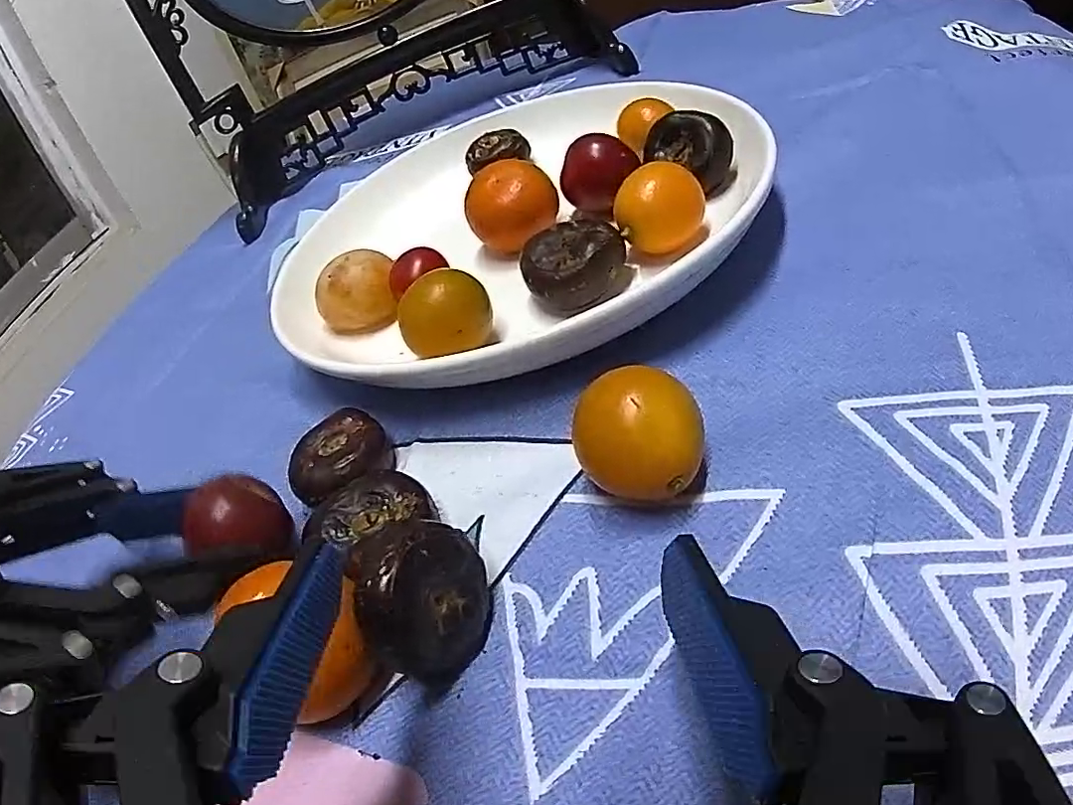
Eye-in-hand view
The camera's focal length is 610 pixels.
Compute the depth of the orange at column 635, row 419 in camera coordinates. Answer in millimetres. It's 158 mm away.
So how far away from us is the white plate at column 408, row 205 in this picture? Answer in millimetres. Estimated at 369 mm.
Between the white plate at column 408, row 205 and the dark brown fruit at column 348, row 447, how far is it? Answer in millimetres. The distance is about 207 mm.
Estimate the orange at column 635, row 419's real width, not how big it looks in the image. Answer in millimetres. My estimate is 36 mm.
